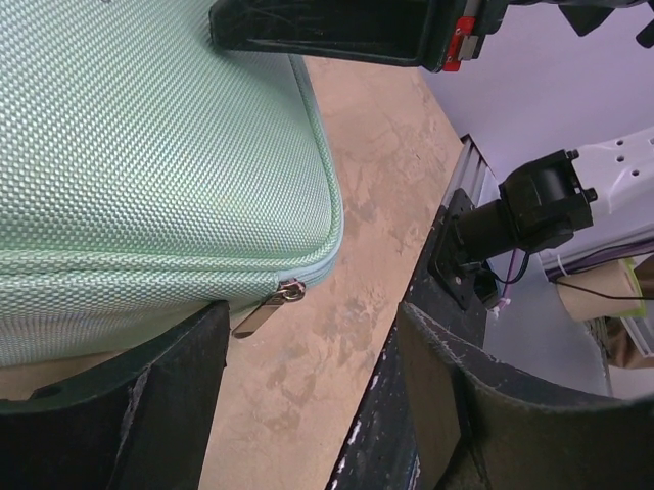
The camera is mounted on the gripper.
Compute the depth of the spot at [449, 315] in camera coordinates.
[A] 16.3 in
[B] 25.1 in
A
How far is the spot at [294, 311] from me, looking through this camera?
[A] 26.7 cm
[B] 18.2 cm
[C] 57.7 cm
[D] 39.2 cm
A
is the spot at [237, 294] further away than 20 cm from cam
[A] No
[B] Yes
A
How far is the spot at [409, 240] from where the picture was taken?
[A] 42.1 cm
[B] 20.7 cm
A
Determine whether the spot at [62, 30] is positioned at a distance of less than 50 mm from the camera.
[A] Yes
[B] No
B
